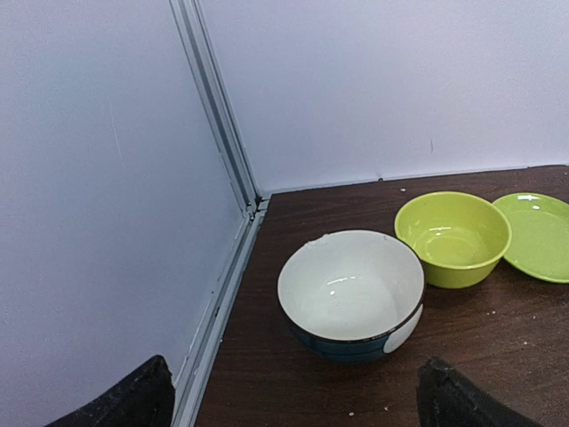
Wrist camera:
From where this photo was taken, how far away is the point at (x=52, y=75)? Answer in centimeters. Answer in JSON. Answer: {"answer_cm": 16.4}
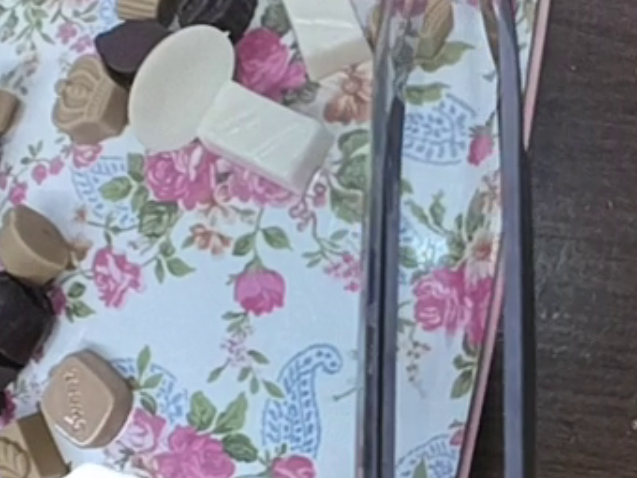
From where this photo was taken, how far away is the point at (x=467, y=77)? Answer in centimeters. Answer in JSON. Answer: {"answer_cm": 18.1}
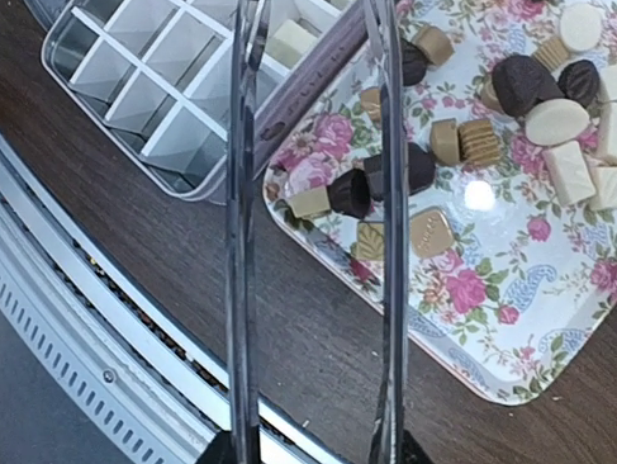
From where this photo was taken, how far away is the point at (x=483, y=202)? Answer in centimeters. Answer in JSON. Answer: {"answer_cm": 23.7}
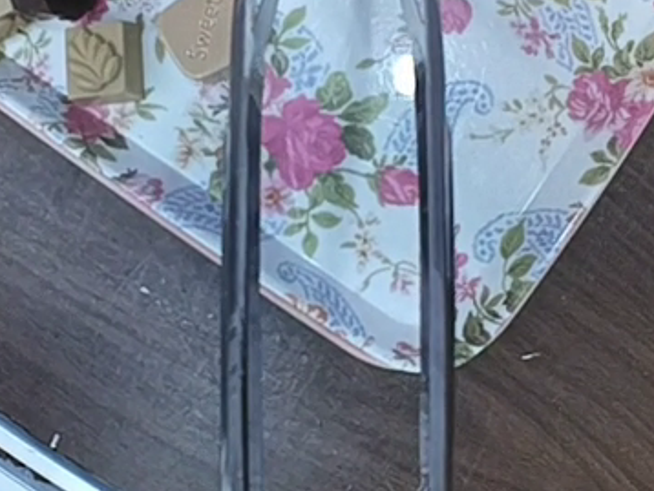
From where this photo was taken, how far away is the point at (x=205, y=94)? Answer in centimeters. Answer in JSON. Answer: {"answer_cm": 17.4}
